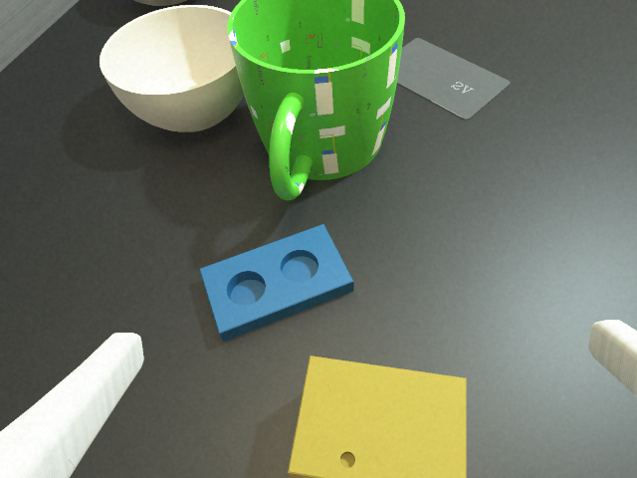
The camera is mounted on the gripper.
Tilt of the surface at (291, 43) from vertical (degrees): 4°
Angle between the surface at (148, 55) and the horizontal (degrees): 71°
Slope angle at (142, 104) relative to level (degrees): 86°
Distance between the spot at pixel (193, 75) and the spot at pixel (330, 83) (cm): 17.0 cm
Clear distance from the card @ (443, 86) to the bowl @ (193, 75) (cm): 9.4 cm
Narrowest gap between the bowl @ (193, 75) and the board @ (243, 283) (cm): 10.0 cm
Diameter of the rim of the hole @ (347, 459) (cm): 0.6 cm
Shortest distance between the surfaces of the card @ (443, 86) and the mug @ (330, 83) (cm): 3.5 cm
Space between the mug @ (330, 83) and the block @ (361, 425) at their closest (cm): 8.6 cm
